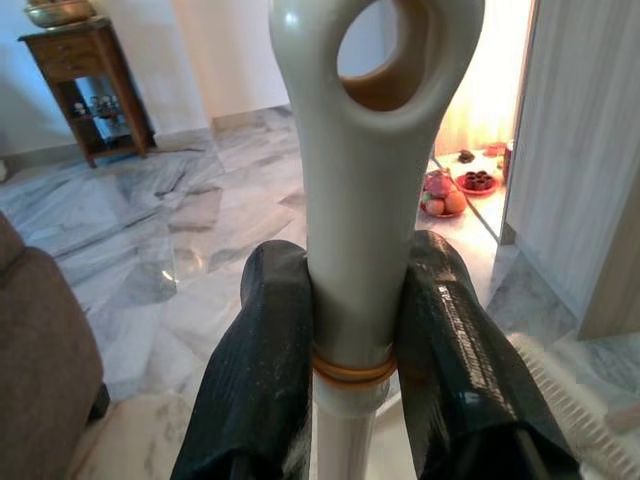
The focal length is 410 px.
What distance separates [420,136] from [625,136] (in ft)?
2.763

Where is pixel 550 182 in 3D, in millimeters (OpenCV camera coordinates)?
(531, -130, 957)

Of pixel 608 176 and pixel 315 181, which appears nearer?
pixel 315 181

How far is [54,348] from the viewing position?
2.622 ft

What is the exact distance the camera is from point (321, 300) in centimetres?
8.3

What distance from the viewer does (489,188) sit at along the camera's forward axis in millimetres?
1465

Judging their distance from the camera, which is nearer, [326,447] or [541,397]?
[541,397]

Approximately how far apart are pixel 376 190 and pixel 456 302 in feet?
0.084

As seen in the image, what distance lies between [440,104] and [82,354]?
38.88 inches

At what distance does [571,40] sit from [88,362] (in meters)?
1.196

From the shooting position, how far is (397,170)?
0.214 feet

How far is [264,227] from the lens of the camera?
153.7cm

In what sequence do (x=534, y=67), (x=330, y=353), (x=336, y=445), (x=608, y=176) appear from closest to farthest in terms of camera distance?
(x=330, y=353), (x=336, y=445), (x=608, y=176), (x=534, y=67)

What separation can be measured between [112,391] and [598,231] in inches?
46.09

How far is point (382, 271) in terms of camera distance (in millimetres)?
76

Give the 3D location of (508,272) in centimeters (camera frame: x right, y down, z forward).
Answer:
(52.6, 9.8, 116.5)

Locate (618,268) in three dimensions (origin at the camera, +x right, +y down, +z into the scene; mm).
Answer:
(593, 61, 823)

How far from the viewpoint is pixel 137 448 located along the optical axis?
2.925 ft

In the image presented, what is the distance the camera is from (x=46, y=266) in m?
0.820

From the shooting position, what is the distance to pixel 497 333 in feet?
0.235

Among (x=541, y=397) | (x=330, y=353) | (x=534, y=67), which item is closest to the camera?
(x=541, y=397)

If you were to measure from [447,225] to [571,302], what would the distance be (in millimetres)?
478

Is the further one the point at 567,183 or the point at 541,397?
the point at 567,183
